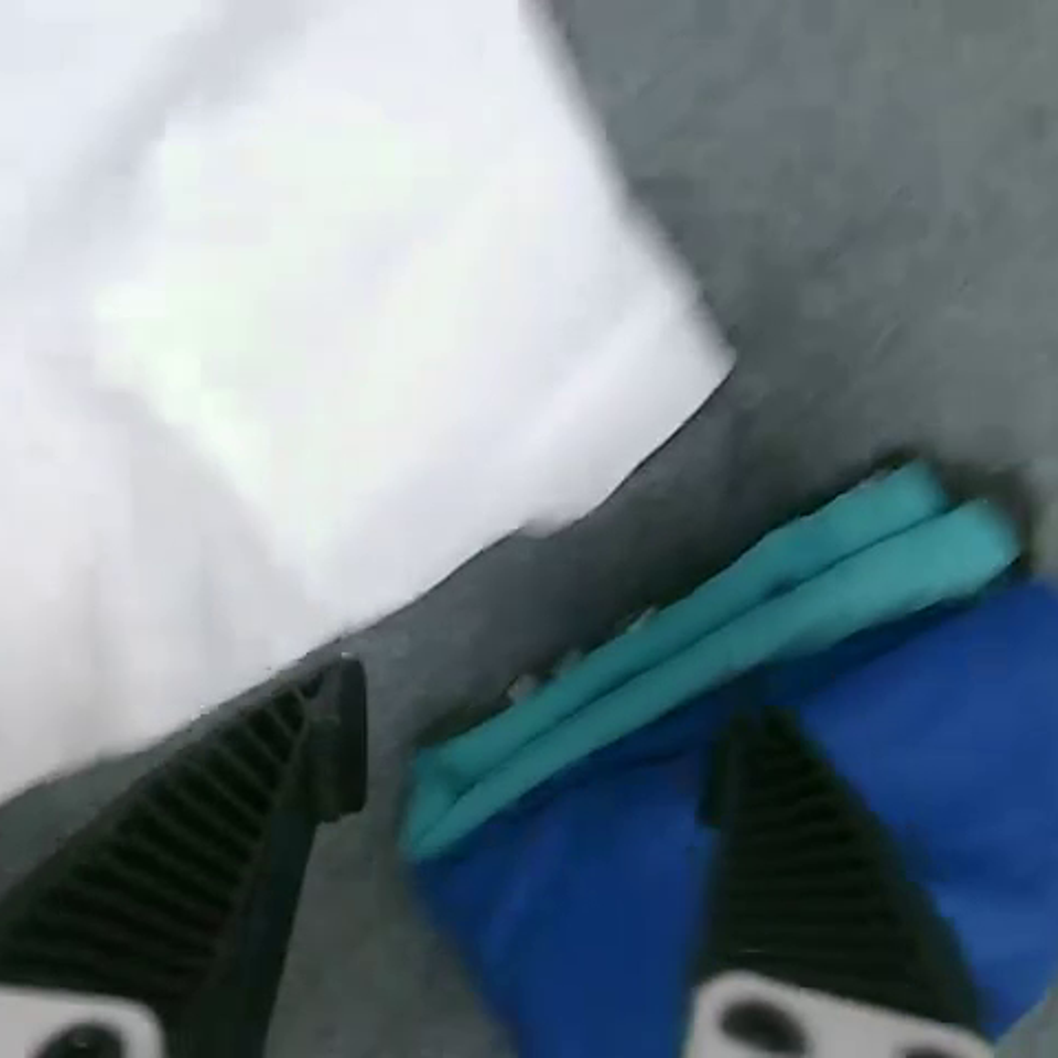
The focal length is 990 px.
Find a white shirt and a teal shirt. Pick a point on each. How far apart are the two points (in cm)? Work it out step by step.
White shirt: pixel (192, 375), depth ~ 23.6 cm
Teal shirt: pixel (721, 629), depth ~ 25.3 cm
Offset in the image plane ~ 14.5 cm
Depth offset = 25.3 - 23.6 = 1.7 cm
Straight-line distance = sqrt(offset in the image plane**2 + depth offset**2) = sqrt(14.5**2 + 1.7**2) = 14.6 cm
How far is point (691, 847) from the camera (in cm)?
25.1
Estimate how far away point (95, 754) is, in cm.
24.9
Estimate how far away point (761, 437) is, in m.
0.280
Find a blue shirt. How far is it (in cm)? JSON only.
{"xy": [990, 794], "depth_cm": 25.9}
